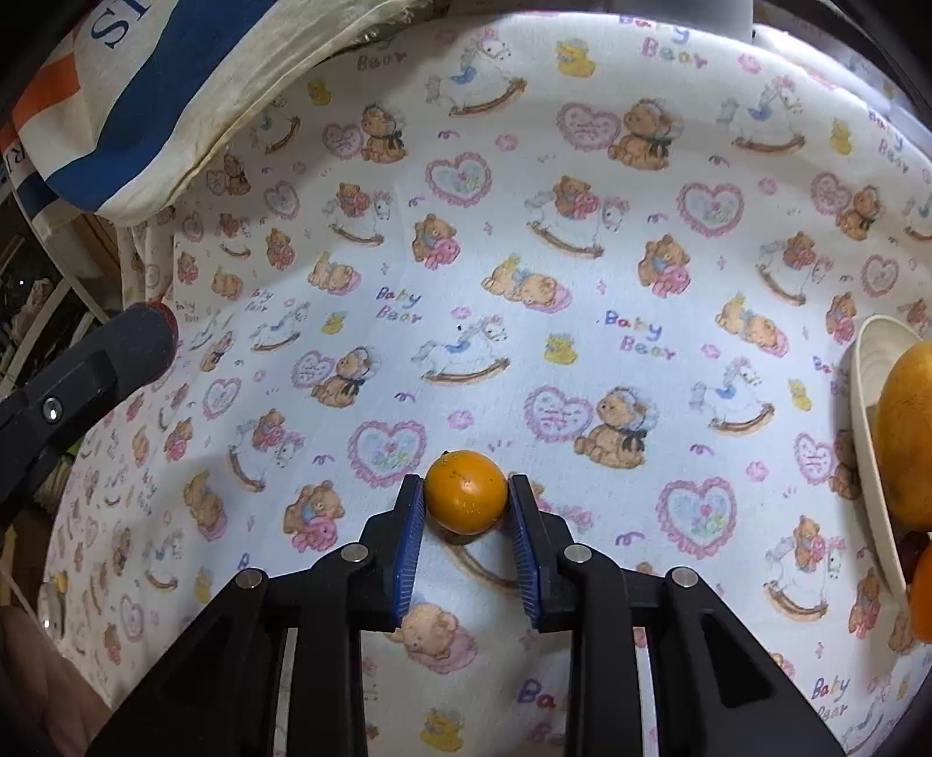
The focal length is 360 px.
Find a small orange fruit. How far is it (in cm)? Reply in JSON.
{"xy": [464, 487], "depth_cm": 11.2}
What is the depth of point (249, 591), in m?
0.059
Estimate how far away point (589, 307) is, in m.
0.174
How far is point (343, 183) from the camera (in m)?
0.183
